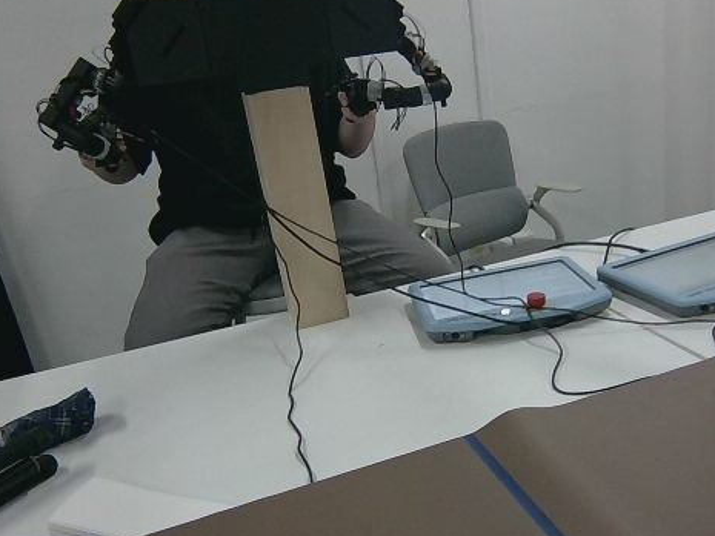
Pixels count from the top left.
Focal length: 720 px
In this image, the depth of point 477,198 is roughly 2.43 m.
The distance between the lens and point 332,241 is 1.21 m.
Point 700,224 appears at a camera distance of 1.41 m.
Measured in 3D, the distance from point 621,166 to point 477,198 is 0.82 m.
